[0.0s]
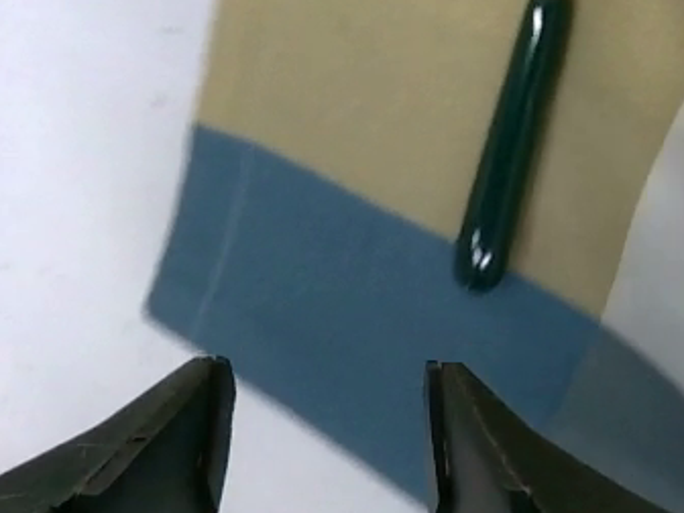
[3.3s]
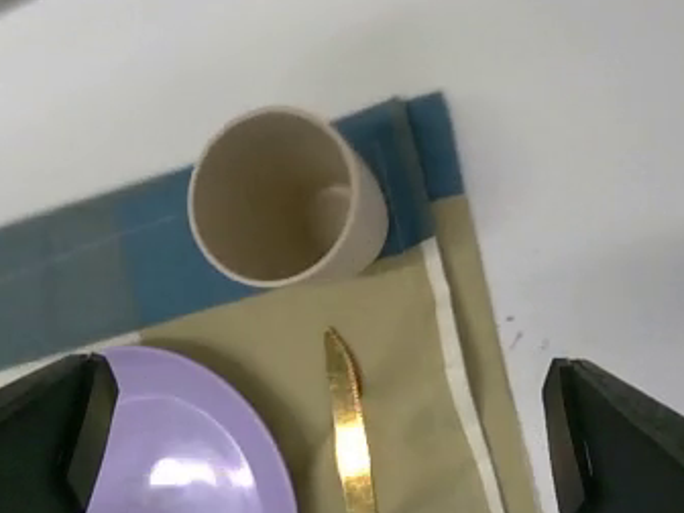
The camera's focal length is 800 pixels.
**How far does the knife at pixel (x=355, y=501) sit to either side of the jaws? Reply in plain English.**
About 0.005 meters to the right, I think.

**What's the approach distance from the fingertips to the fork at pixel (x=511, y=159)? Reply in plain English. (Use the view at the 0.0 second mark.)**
0.076 meters along the approach axis.

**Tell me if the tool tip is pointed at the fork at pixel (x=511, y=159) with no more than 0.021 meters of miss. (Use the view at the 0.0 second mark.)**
Nope.

